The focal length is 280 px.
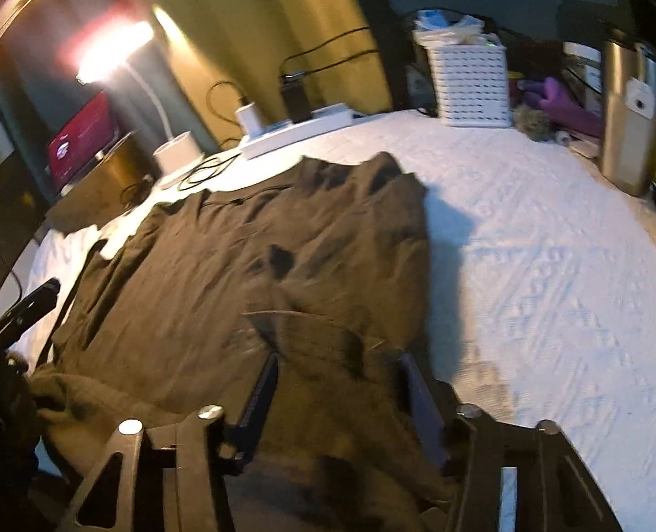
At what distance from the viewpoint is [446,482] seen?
3.31 inches

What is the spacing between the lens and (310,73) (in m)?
0.365

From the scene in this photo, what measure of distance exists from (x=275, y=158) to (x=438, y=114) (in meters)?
0.251

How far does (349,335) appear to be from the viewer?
0.460 ft

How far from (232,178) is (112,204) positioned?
0.342 metres

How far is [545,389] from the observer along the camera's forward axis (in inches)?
3.97

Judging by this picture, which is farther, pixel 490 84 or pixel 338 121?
pixel 338 121

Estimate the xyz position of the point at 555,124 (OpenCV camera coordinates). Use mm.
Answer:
(276, -184, 229)

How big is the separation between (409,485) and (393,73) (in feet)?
1.583

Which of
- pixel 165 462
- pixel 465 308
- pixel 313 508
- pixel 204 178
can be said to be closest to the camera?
pixel 165 462

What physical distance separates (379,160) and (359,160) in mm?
85

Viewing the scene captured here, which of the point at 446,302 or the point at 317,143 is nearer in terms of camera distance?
the point at 446,302

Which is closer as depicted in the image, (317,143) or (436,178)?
(436,178)

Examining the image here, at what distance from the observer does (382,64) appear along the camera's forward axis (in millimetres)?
345

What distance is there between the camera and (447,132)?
0.309 meters

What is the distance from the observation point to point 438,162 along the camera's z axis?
0.265m

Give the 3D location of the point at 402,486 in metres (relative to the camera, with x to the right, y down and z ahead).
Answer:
(0.031, 0.094, 0.090)

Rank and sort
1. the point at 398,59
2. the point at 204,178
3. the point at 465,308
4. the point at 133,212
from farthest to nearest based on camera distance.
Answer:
the point at 133,212 → the point at 204,178 → the point at 398,59 → the point at 465,308

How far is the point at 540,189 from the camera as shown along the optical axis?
0.631 ft

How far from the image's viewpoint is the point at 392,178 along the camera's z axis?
0.221 metres

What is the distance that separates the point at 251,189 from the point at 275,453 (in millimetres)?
292

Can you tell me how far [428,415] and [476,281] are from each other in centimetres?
11.2

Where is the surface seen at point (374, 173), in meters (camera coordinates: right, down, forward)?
(0.037, -0.076, 0.221)
